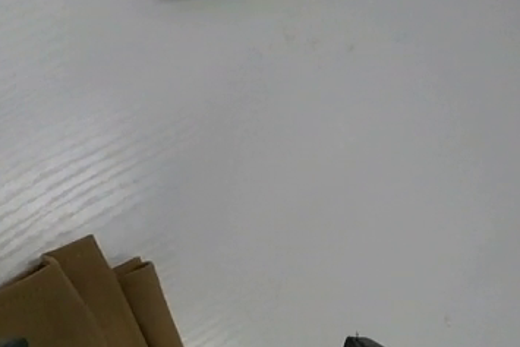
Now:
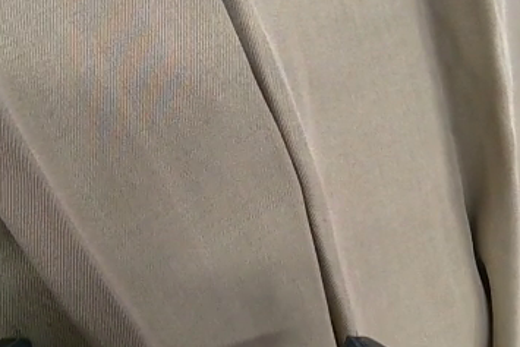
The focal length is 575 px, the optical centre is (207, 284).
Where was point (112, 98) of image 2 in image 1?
out of view
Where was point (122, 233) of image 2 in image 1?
out of view
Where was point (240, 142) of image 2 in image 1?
out of view
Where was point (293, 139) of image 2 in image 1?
out of view
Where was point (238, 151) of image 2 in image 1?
out of view
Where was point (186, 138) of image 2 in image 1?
out of view
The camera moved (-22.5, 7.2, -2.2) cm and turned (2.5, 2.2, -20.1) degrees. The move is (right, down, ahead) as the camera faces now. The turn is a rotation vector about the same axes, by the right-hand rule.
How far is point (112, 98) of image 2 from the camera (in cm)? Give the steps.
In image 1: out of view, so can't triangulate
Depth by eye ≈ 13.8 cm
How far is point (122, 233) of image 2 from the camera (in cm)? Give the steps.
In image 1: out of view, so can't triangulate
Depth by eye ≈ 14.2 cm
